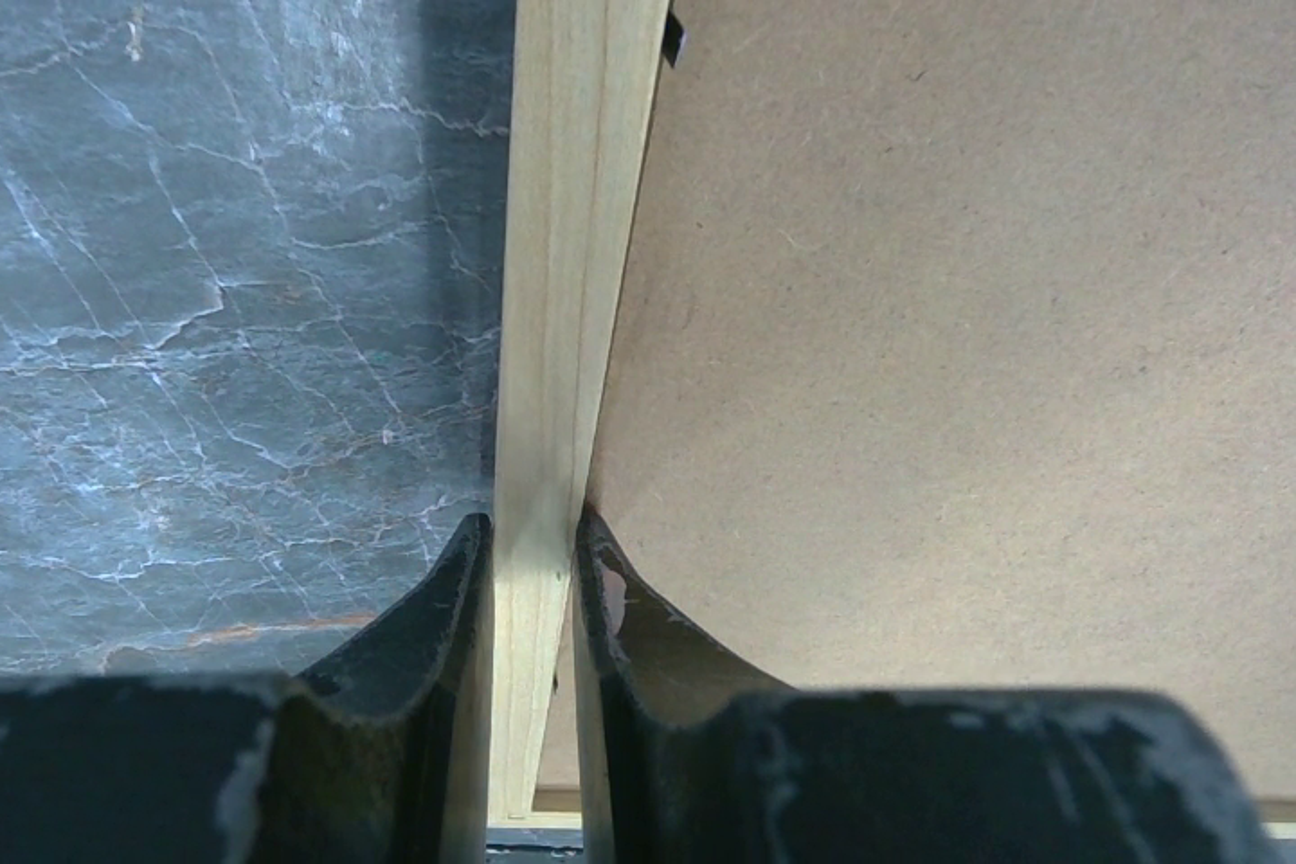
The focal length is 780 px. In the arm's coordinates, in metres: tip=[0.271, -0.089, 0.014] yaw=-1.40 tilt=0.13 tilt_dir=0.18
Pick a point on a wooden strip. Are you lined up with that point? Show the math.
Wooden strip: pixel (587, 40)
Going straight down, the gripper lands at: (535, 531)
Error right in the picture ~ 0.006 m
Error up in the picture ~ 0.089 m
Picture right, in the arm's axes = (cos(yaw), sin(yaw)) = (cos(-1.40), sin(-1.40)) = (0.170, -0.985)
Picture up, in the arm's axes = (-sin(yaw), cos(yaw)) = (0.985, 0.170)
Move = error right * picture right + error up * picture up = 0.006 * (0.170, -0.985) + 0.089 * (0.985, 0.170) = (0.089, 0.009) m
Target = tip + move = (0.271, -0.089) + (0.089, 0.009) = (0.360, -0.080) m
Length of the move = sqrt(0.089**2 + 0.009**2) = 0.089 m
Lined up (within 0.02 m)? 0.089 >= 0.02, so no
